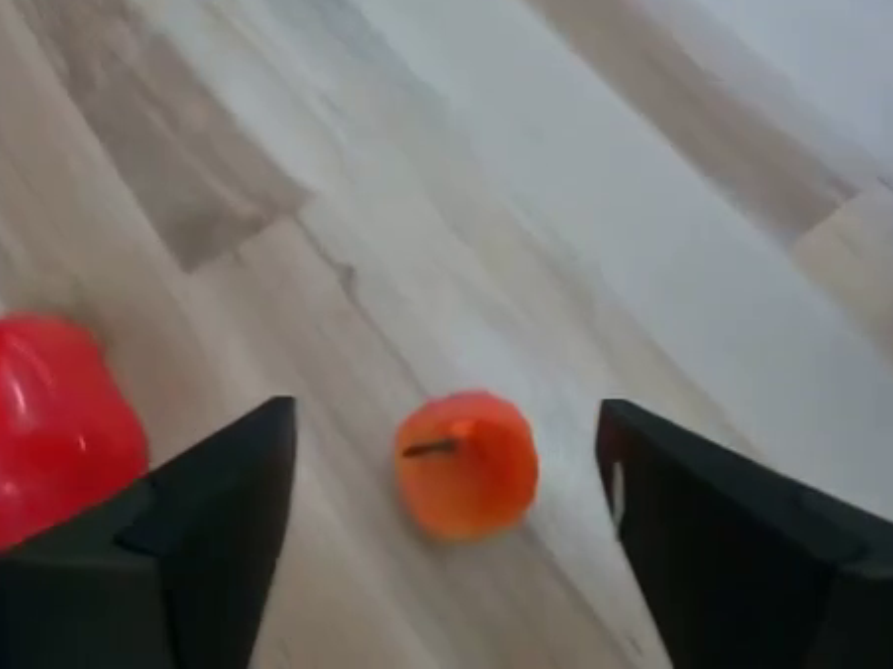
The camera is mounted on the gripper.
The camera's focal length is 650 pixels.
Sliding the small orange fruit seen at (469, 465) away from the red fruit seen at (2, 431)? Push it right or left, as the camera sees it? right
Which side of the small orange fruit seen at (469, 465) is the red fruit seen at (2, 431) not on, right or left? right
